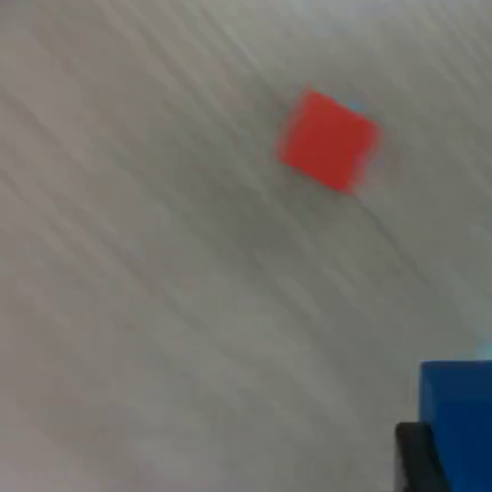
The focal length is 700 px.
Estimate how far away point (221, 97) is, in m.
0.246
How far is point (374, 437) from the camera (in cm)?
27.2
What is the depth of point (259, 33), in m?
0.241
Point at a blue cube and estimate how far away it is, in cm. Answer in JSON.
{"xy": [486, 410], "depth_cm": 14.0}
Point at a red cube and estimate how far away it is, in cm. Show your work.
Pixel: (328, 144)
Opposite edges: (289, 122), (364, 159)
Apparent span = sqrt((364 - 289)**2 + (159 - 122)**2) = 84 px
True span ~ 2.7 cm
Distance = focal length * true span / apparent span = 700 * 2.7 / 84 = 22.5 cm
